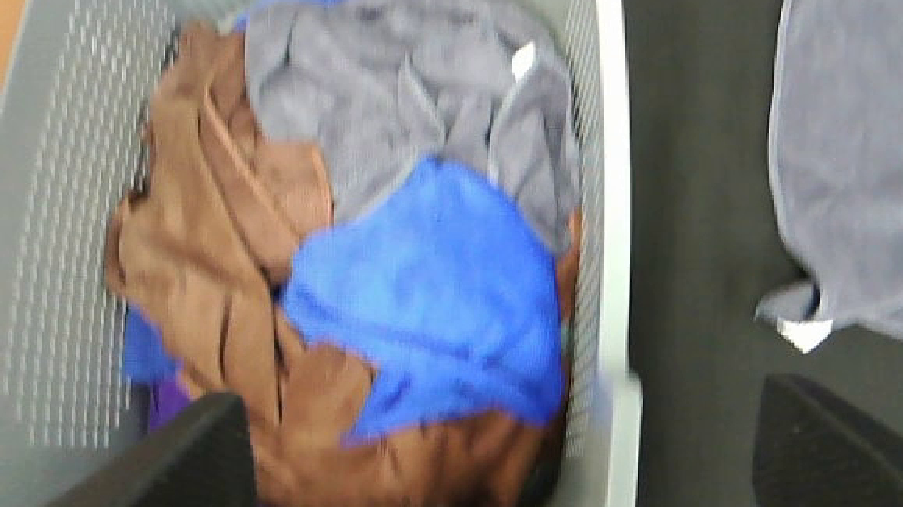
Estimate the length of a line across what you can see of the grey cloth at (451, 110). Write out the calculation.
Actual span ~ 18.3 cm
Endpoints: (247, 81), (571, 127)
Span in pixels = sqrt((571 - 247)**2 + (127 - 81)**2) = 327 px
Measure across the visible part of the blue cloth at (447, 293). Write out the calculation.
Actual span ~ 15.1 cm
Endpoints: (283, 308), (555, 284)
Span in pixels = sqrt((555 - 283)**2 + (308 - 284)**2) = 273 px
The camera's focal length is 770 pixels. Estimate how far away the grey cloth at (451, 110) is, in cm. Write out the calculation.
Depth = focal length * actual span / span in pixels = 770 * 18.3 / 327 = 43.1 cm
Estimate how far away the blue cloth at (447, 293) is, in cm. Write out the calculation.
Depth = focal length * actual span / span in pixels = 770 * 15.1 / 273 = 42.6 cm
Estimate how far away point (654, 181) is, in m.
0.487
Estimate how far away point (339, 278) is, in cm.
42.0
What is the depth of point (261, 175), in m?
0.425
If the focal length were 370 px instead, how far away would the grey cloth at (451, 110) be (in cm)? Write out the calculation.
Depth = focal length * actual span / span in pixels = 370 * 18.3 / 327 = 20.7 cm
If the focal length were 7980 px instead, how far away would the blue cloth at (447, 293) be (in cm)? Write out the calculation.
Depth = focal length * actual span / span in pixels = 7980 * 15.1 / 273 = 441.4 cm
